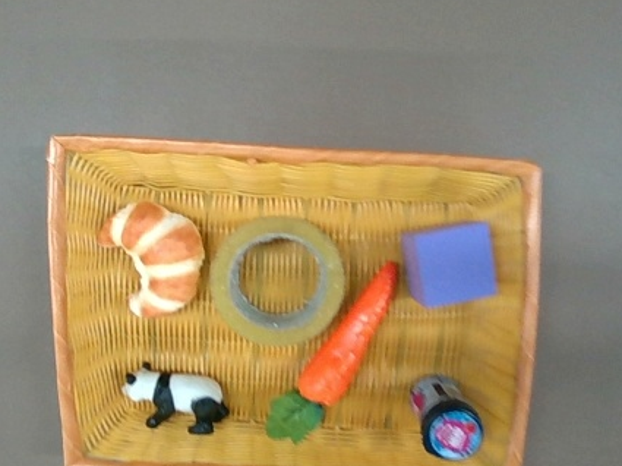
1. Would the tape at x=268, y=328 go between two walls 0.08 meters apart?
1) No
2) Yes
1)
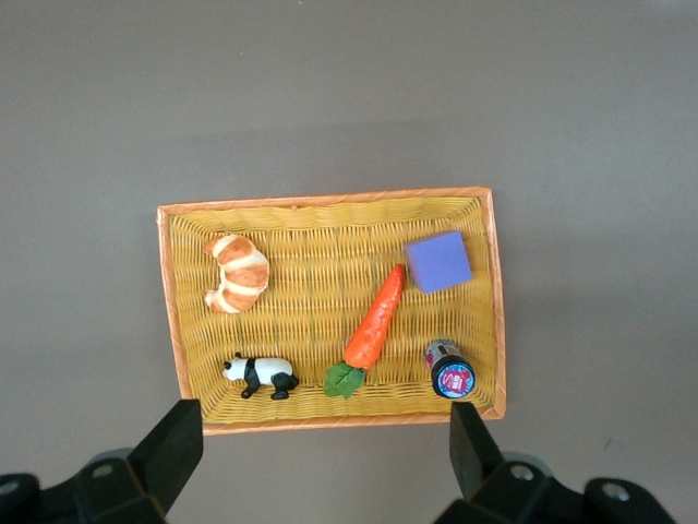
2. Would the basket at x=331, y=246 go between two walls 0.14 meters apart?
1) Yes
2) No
2)
